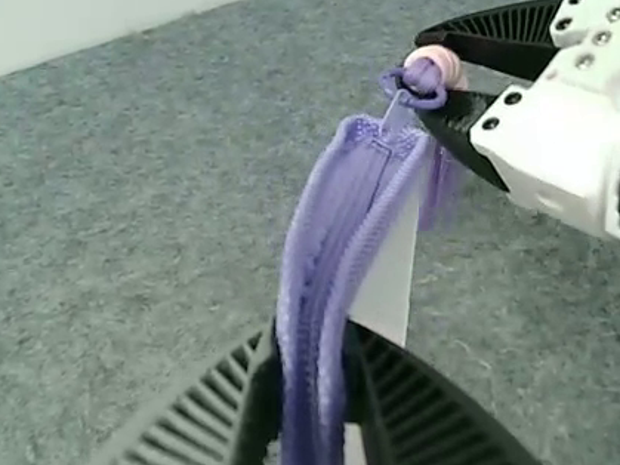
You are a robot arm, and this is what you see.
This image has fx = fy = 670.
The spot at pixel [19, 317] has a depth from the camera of 0.401 m.
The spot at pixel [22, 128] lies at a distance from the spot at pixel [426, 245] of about 0.307 m.
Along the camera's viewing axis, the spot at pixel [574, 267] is 0.428 m out.
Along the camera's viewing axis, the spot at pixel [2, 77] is 0.536 m out.
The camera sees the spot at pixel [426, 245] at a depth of 0.438 m.
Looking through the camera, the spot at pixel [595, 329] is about 0.398 m away.
